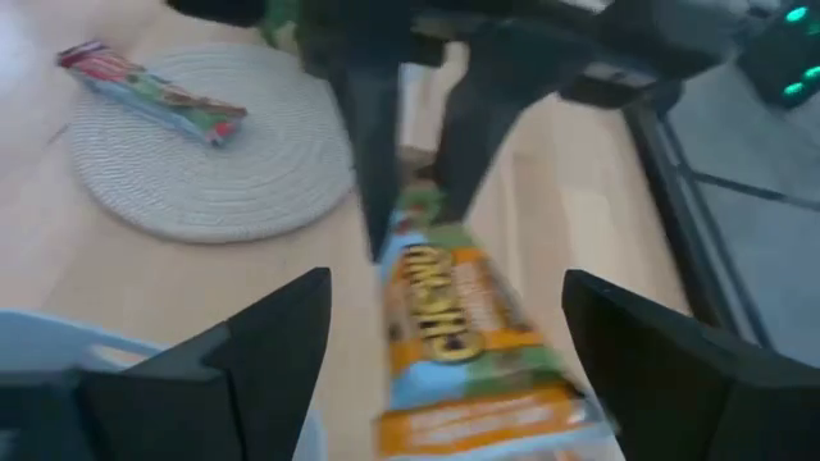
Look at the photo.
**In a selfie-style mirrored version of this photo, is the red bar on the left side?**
no

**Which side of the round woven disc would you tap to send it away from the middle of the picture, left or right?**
right

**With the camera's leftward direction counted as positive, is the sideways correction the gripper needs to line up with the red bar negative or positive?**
positive

